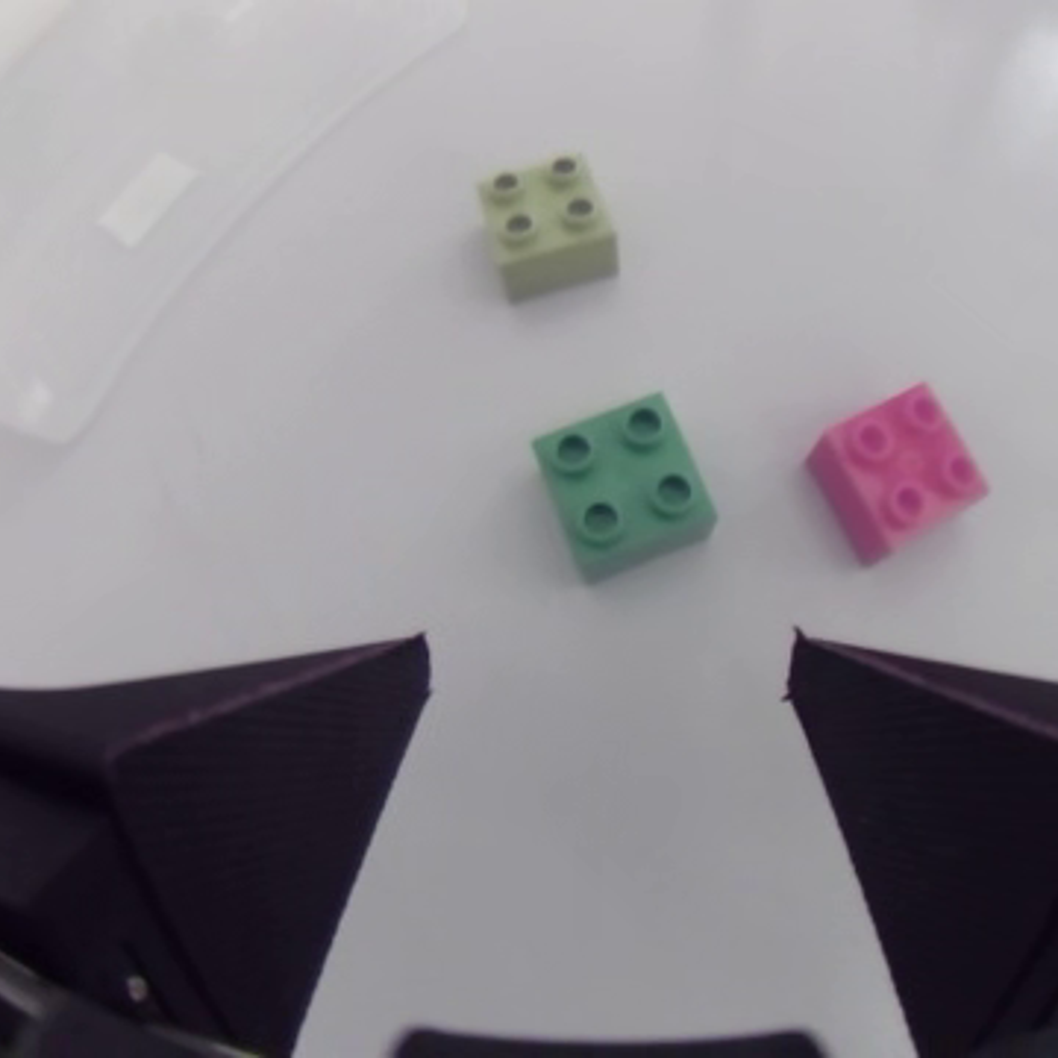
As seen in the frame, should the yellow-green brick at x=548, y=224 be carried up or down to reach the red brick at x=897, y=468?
down
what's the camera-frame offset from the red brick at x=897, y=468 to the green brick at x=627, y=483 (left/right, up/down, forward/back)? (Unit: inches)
left: 2.4, down: 0.1, forward: 0.0
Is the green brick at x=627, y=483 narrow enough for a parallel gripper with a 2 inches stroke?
yes
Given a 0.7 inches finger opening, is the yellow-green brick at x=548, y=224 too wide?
yes
